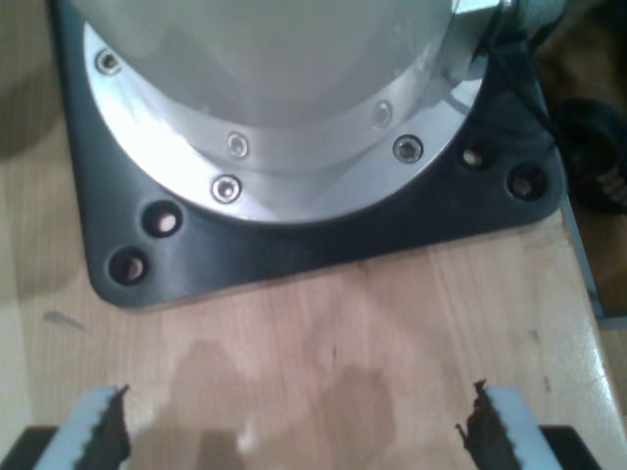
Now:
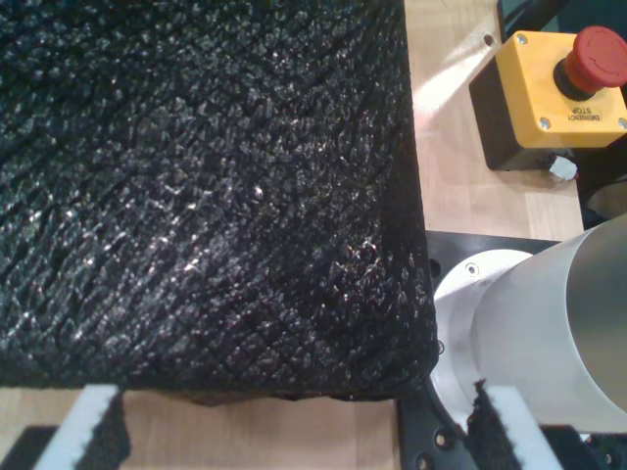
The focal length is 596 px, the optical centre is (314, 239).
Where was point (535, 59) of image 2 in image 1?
out of view
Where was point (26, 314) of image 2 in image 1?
out of view
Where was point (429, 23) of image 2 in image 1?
out of view
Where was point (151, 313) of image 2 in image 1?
out of view
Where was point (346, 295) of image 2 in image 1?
out of view
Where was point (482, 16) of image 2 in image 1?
out of view
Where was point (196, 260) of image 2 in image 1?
out of view
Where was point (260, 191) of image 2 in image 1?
out of view
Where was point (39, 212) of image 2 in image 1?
out of view
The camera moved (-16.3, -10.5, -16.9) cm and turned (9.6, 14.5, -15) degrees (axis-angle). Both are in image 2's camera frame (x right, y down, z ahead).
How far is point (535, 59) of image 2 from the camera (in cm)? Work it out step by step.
Same point in image 1: out of view, so can't triangulate
Depth ≈ 36.5 cm
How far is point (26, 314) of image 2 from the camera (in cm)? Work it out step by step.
Same point in image 1: out of view, so can't triangulate
Depth ≈ 21.1 cm
